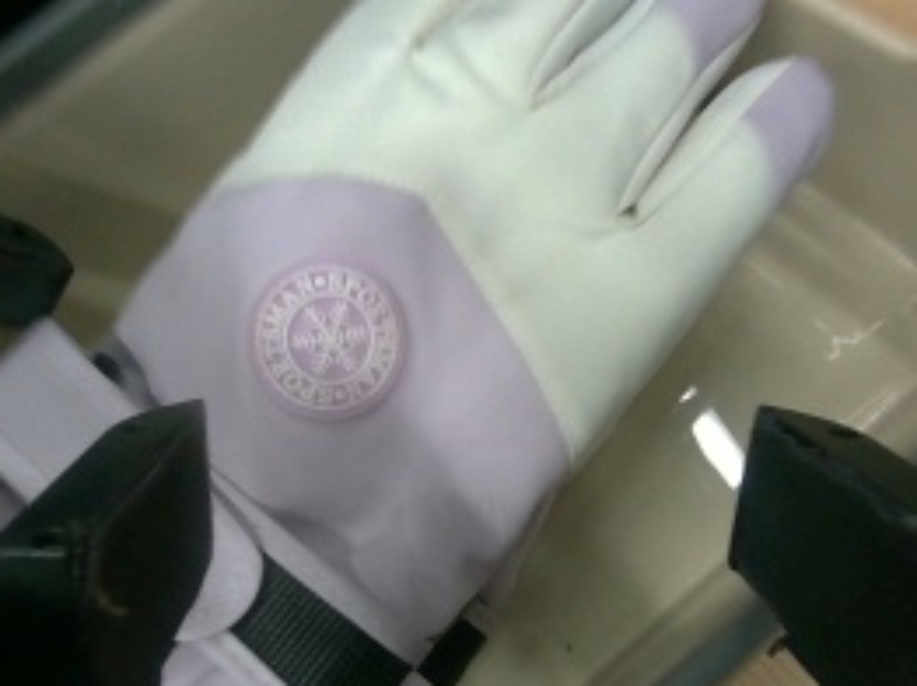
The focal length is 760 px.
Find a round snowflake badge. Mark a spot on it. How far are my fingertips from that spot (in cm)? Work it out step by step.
Where the fingertips would meet: pixel (458, 463), depth ≈ 11.2 cm
Round snowflake badge: pixel (327, 337), depth ≈ 14.2 cm
Ahead = object depth - fingertip depth = 14.2 - 11.2 = 3.0 cm
Right of the fingertips ≈ -2.2 cm
Down from the fingertips ≈ -2.2 cm
Distance = √(ahead² + right² + down²) = √(3.0² + (-2.2)² + (-2.2)²) = 4.3 cm
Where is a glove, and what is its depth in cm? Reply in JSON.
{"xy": [411, 264], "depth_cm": 14.5}
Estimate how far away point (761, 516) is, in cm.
9.0
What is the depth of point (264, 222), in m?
0.148
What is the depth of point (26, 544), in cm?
6.9
